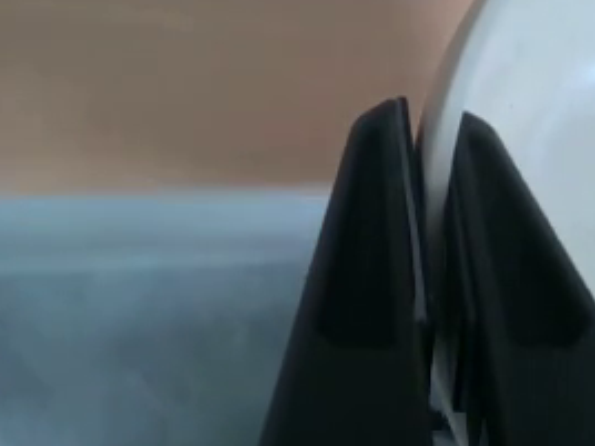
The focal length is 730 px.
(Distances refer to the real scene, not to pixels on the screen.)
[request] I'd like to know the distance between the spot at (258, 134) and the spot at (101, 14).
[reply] Roughly 7.2 cm.
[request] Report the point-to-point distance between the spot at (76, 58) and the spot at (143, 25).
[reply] Roughly 2.7 cm.
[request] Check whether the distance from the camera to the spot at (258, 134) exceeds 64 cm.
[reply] No.
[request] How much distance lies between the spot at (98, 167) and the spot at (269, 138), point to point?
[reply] Roughly 6.2 cm.
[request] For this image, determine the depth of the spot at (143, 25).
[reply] Roughly 27.0 cm.
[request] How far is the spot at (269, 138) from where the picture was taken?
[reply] Roughly 27.4 cm.
